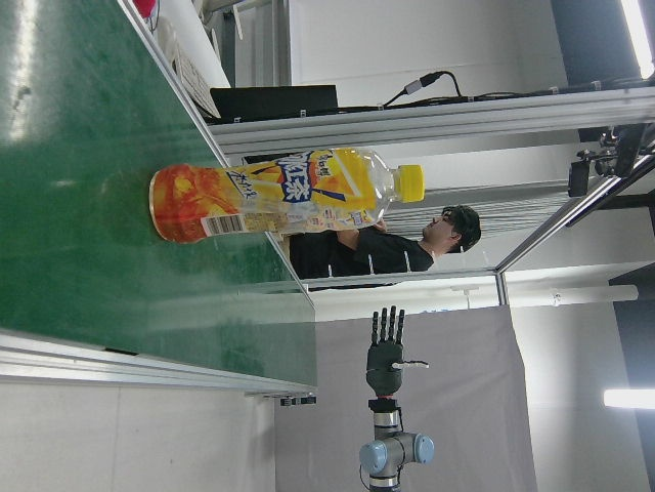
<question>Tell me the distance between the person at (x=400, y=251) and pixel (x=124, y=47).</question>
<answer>About 176.5 cm.</answer>
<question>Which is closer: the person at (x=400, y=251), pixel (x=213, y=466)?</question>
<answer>Pixel (x=213, y=466).</answer>
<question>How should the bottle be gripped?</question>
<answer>Gently around its middle, without crushing it</answer>
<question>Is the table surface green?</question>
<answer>Yes, it's green</answer>
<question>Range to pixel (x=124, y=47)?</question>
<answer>About 34.6 cm.</answer>
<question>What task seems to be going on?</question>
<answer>Possibly a robot test of grasping a drink bottle</answer>
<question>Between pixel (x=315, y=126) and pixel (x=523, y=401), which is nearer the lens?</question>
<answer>Pixel (x=315, y=126).</answer>
